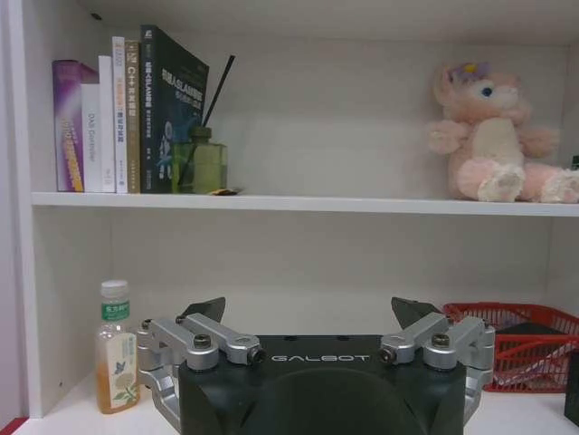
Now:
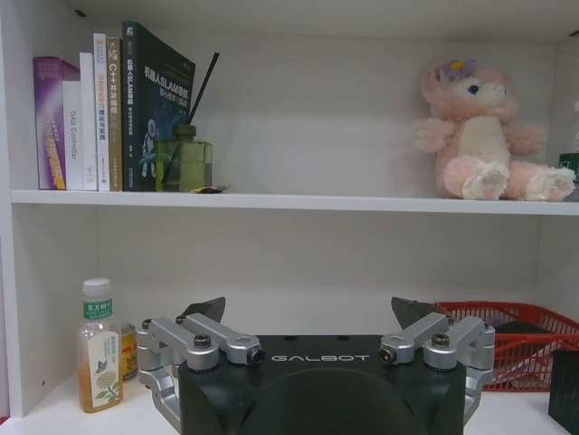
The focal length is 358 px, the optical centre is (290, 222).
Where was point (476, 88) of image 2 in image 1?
[489, 90]
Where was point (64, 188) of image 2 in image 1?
[82, 190]
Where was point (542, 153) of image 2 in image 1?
[555, 155]
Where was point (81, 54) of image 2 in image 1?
[100, 58]
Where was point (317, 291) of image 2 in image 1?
[329, 292]
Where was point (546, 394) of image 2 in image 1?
[562, 395]
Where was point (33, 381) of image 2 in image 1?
[52, 382]
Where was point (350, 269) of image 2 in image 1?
[362, 270]
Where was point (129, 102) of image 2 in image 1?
[148, 105]
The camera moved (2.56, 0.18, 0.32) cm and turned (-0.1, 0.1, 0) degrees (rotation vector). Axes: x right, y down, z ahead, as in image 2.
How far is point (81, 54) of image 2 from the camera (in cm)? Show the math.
Match in image 1: (100, 58)
Lens distortion: small
Corrected for the turn = (100, 58) rotated by (0.1, -0.1, 0) degrees = (99, 57)
Shift in x = 99 − 81 = 18 px
Pixels from centre = 99 − 290 = -191 px
Depth = (focal length × move right − pixels from centre × move ahead) / shift = (358 × 2.56 − (-191) × 0.32) / 18 = (916.48 − (-61.12)) / 18 = 977.6 / 18 = 54.3 cm
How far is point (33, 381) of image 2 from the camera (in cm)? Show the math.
Match in image 1: (52, 382)
Lens distortion: small
Corrected for the turn = (52, 382) rotated by (0.1, -0.1, 0) degrees = (51, 381)
Shift in x = 51 − 33 = 18 px
Pixels from centre = 51 − 290 = -239 px
Depth = (focal length × move right − pixels from centre × move ahead) / shift = (358 × 2.56 − (-239) × 0.32) / 18 = (916.48 − (-76.48)) / 18 = 992.96 / 18 = 55.2 cm
